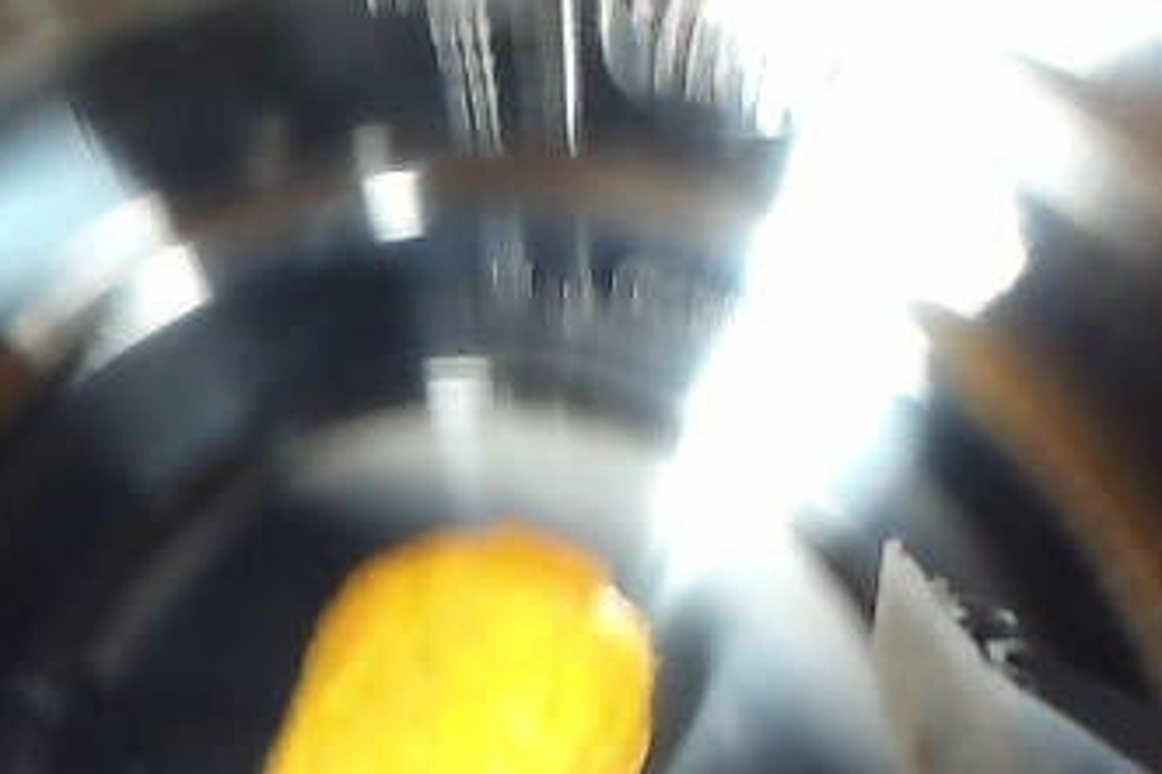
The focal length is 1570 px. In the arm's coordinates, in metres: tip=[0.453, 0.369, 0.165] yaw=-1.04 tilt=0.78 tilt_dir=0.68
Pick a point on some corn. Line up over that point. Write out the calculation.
Corn: at (453, 761)
Going straight down, the gripper lands at: (404, 715)
Error right in the image ≈ 0.006 m
Error up in the image ≈ -0.005 m
Image right, in the arm's axes = (cos(yaw), sin(yaw)) = (cos(-1.04), sin(-1.04)) = (0.506, -0.862)
Image up, in the arm's axes = (-sin(yaw), cos(yaw)) = (0.862, 0.506)
Move = error right × image right + error up × image up = 0.006 × (0.506, -0.862) + (-0.005) × (0.862, 0.506) = (-0.001, -0.008) m
Goal = tip + move = (0.453, 0.369) + (-0.001, -0.008) = (0.452, 0.361) m
Distance to move = √((-0.001)² + (-0.008)²) = 0.008 m
Lined up before moving (within 0.02 m)? 0.008 < 0.02, so yes
